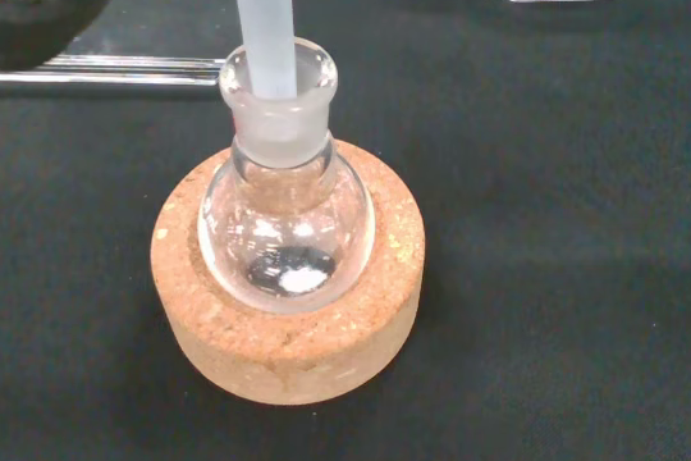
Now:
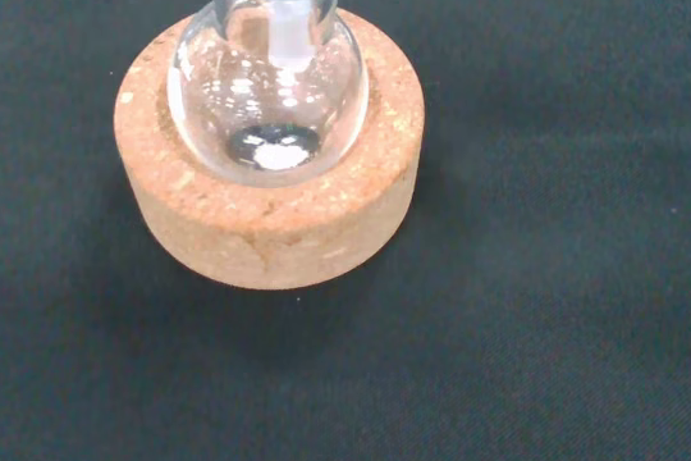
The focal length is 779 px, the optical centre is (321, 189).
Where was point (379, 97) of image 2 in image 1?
[384, 229]
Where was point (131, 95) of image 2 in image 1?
[165, 231]
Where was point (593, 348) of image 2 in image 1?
[581, 460]
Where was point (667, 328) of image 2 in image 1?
[649, 439]
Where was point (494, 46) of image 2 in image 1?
[490, 165]
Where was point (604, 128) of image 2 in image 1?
[591, 244]
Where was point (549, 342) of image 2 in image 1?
[542, 454]
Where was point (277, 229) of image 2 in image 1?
[294, 358]
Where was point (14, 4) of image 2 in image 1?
[57, 131]
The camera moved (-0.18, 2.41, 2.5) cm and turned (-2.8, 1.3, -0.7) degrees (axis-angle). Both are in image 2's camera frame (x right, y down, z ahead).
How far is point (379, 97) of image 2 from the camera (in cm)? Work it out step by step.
Same point in image 1: (384, 229)
Lens distortion: small
With the camera's turn undone = (384, 229) rotated by (2.8, -1.3, 0.7) degrees = (366, 192)
Shift in y = 192 - 97 = 95 px
Pixels from centre = 192 - 189 = 3 px
Depth = (focal length * move down - pixels from centre * move ahead) / shift = (779 * 2.41 - 3 * 2.5) / 95 = (1877.39 - 7.5) / 95 = 1869.89 / 95 = 19.7 cm
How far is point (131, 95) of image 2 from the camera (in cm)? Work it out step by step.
Same point in image 1: (165, 231)
Lens distortion: small
With the camera's turn undone = (165, 231) rotated by (2.8, -1.3, 0.7) degrees = (146, 191)
Shift in y = 191 - 95 = 96 px
Pixels from centre = 191 - 189 = 2 px
Depth = (focal length * move down - pixels from centre * move ahead) / shift = (779 * 2.41 - 2 * 2.5) / 96 = (1877.39 - 5) / 96 = 1872.39 / 96 = 19.5 cm
